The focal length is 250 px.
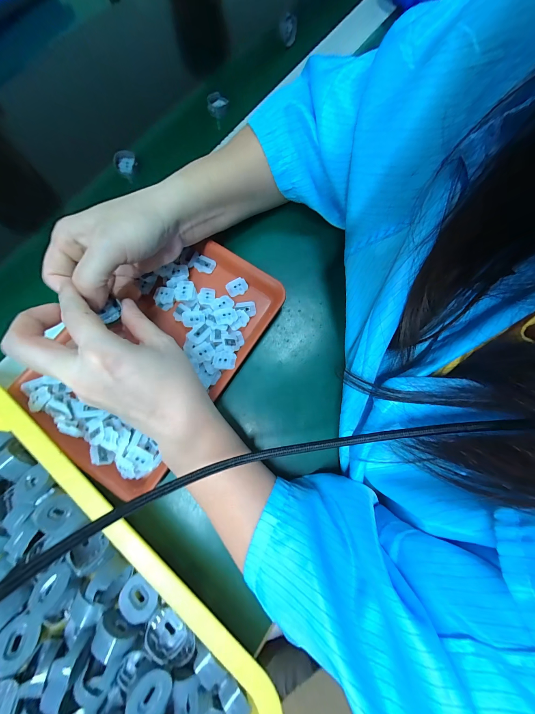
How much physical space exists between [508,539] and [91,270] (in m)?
0.27

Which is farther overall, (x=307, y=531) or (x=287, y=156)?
(x=287, y=156)

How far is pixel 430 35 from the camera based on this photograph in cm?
16.7

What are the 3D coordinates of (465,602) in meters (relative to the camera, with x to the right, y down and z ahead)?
(0.097, 0.120, 0.121)

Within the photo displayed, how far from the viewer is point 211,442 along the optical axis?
17.5 centimetres

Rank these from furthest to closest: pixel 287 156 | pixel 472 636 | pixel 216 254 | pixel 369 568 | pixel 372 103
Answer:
pixel 216 254 → pixel 287 156 → pixel 372 103 → pixel 369 568 → pixel 472 636

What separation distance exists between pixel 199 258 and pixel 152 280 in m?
0.06

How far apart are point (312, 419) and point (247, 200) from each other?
22.0 centimetres

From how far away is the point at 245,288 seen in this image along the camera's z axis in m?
0.26

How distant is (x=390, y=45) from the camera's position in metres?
0.18

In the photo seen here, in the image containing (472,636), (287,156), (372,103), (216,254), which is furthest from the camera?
(216,254)

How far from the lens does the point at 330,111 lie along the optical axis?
0.21 meters

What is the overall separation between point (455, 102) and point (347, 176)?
0.08m

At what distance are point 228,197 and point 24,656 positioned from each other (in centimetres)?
38.2

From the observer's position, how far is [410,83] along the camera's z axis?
0.17m

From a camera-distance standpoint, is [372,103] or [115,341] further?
[372,103]

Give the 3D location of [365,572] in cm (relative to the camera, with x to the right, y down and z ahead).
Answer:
(6.4, 14.1, 16.2)

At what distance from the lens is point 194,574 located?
0.685ft

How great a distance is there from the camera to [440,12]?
16.5 centimetres

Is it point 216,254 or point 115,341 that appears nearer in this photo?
point 115,341

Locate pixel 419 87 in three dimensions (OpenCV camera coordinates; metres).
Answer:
(0.102, -0.181, 0.166)

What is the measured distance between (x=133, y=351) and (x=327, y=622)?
7.63 inches

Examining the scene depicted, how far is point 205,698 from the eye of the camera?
174mm
